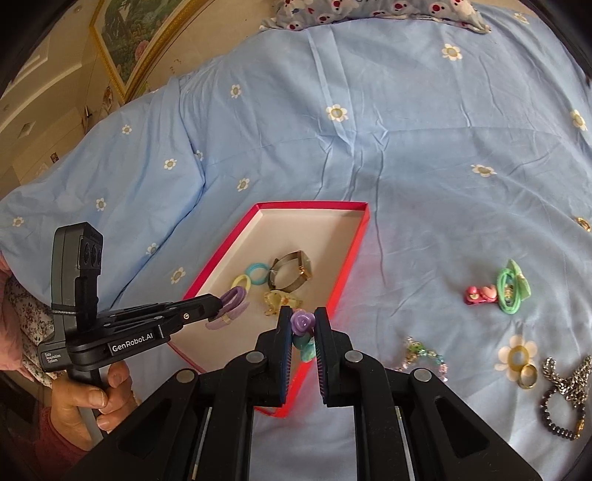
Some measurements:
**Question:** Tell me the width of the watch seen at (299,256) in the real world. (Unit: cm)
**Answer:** 6.2 cm

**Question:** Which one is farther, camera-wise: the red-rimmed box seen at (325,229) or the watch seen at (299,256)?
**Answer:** the red-rimmed box

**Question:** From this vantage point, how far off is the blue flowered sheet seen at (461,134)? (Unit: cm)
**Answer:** 31.9 cm

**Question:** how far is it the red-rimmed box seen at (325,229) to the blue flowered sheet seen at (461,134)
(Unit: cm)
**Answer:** 34.2 cm

